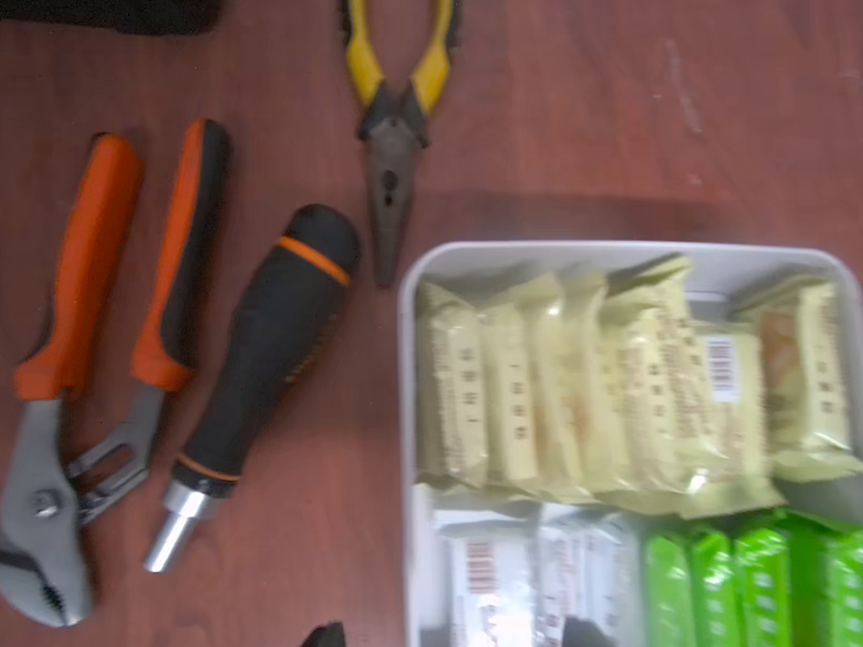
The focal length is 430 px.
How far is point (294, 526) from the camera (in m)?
0.195
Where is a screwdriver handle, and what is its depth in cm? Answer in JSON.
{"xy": [262, 369], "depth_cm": 17.2}
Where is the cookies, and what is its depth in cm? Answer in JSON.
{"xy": [618, 382], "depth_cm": 17.7}
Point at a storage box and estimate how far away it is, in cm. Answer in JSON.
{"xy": [408, 395], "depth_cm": 16.3}
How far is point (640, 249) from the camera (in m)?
0.171
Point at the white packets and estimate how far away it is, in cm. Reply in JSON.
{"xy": [490, 597], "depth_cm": 18.5}
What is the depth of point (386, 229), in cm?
20.3
